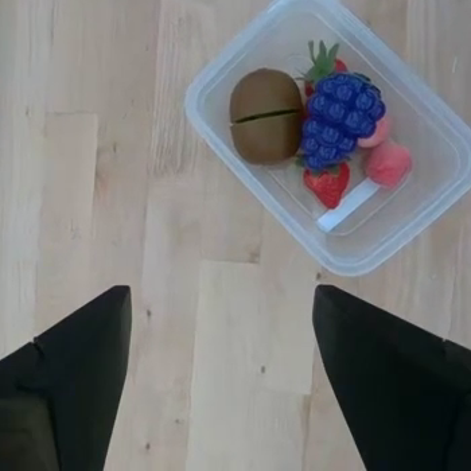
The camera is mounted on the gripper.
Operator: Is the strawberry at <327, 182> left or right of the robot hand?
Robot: right
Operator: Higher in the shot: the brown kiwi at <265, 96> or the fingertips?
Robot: the brown kiwi at <265, 96>
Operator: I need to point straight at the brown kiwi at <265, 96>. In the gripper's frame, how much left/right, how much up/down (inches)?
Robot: right by 1.7 inches and up by 1.7 inches
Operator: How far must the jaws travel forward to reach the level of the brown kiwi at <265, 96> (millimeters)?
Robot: 209 millimeters
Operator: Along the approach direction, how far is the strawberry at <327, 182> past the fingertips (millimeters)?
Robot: 198 millimeters
